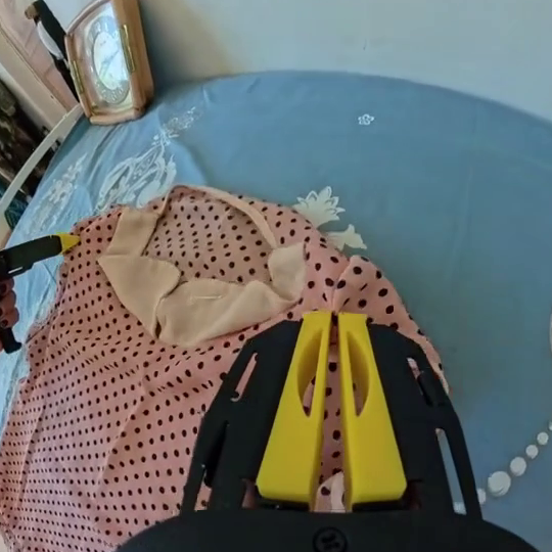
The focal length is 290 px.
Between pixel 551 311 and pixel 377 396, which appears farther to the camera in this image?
pixel 551 311

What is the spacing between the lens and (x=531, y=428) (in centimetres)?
13.3

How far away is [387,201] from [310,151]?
0.121 m

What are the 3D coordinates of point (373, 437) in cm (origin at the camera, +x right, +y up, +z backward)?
(2.4, -4.0, -6.2)

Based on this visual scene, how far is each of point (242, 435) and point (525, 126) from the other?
1.412ft

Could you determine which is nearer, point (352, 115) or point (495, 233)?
point (495, 233)

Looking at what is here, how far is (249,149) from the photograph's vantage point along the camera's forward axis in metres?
0.370

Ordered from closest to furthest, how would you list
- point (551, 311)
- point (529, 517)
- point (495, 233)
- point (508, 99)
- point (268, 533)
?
1. point (268, 533)
2. point (529, 517)
3. point (551, 311)
4. point (495, 233)
5. point (508, 99)

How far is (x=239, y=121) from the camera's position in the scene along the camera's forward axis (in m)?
0.415

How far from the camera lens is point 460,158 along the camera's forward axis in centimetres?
25.5

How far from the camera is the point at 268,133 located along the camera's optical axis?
0.373 metres

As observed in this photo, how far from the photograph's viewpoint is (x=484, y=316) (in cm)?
18.5

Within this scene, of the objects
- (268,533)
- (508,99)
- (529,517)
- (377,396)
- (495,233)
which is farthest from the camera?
(508,99)

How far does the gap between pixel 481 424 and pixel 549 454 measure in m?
0.065

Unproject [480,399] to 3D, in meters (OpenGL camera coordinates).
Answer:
(0.147, -0.086, -0.159)

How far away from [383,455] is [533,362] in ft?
0.642

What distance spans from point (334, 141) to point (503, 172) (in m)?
0.193

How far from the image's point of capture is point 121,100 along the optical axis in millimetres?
602

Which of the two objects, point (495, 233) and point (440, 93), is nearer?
point (495, 233)

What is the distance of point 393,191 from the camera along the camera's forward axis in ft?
0.868

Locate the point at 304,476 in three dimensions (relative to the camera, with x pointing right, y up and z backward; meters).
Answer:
(0.005, -0.045, -0.055)

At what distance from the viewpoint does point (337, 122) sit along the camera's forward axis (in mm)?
338
